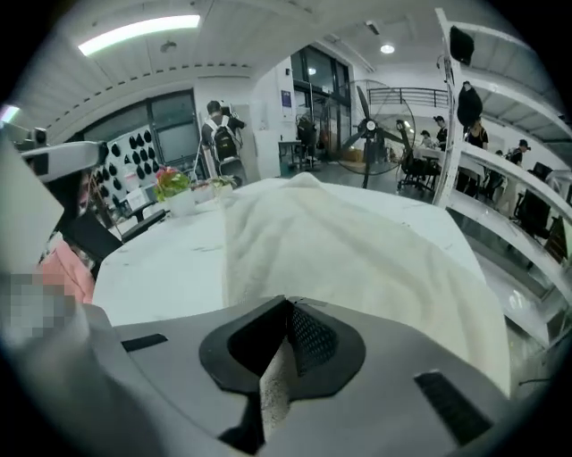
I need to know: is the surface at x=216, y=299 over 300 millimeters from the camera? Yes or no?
No

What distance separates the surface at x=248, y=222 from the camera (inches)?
10.0 inches

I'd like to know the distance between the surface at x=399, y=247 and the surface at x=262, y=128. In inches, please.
121.4 inches

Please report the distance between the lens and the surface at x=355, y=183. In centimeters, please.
209.1 centimeters

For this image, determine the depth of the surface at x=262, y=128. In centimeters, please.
232.8 centimeters

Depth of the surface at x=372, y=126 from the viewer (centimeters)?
73.3 centimeters

